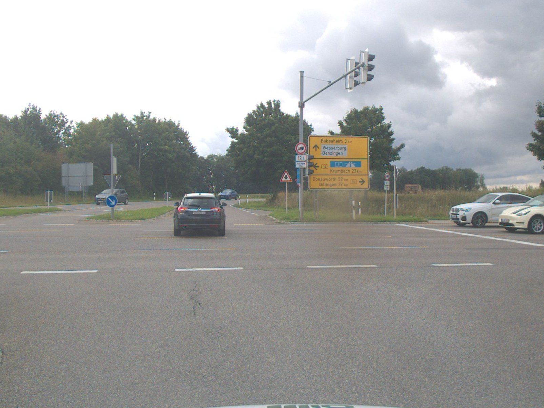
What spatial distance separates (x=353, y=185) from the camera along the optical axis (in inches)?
1185

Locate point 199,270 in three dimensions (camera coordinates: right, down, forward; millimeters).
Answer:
(-1494, 1296, 11278)

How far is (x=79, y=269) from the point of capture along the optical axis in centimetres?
1129

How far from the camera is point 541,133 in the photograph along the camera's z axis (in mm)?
41034

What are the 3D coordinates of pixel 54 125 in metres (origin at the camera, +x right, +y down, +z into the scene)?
(-30.24, -10.37, 77.01)

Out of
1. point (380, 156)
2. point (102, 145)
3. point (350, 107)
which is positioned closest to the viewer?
point (380, 156)

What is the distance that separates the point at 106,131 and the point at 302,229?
48.7 meters

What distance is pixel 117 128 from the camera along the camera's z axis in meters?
79.0

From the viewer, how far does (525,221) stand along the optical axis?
22.3 m

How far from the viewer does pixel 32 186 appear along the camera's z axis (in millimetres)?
57284

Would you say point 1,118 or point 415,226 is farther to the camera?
point 1,118

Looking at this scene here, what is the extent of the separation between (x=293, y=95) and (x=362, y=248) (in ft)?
48.9

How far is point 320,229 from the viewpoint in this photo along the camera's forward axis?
22.4 m

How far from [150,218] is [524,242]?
60.8 feet

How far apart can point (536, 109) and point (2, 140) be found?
4929 centimetres

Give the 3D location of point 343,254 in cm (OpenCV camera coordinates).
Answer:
(183, 124, 1396)

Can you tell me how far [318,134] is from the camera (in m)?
29.8

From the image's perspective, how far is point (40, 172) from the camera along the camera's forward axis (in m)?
55.2

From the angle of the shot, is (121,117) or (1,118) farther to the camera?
(121,117)

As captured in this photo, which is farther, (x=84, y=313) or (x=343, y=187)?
(x=343, y=187)

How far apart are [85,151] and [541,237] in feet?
183

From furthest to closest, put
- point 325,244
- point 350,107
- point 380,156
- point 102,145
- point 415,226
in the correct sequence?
point 102,145, point 350,107, point 380,156, point 415,226, point 325,244

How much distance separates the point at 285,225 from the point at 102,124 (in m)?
47.7
